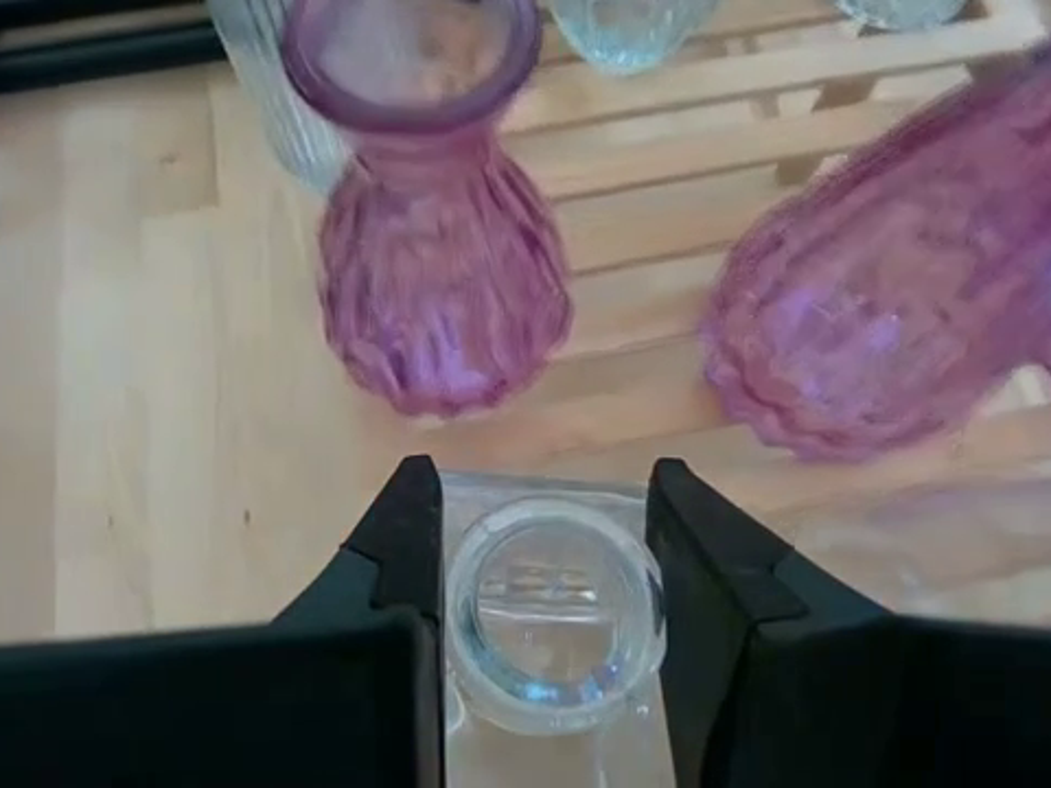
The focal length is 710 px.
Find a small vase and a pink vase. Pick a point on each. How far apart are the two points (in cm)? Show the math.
Small vase: at (633, 44), depth ≈ 22.4 cm
Pink vase: at (443, 292), depth ≈ 13.9 cm
Gap across the image ≈ 10.7 cm
Depth gap = 22.4 - 13.9 = 8.5 cm
Distance = √(gap across the image² + depth gap²) = √(10.7² + 8.5²) = 13.7 cm
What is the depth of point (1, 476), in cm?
37.3
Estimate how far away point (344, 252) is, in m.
0.142
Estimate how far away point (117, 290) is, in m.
0.410
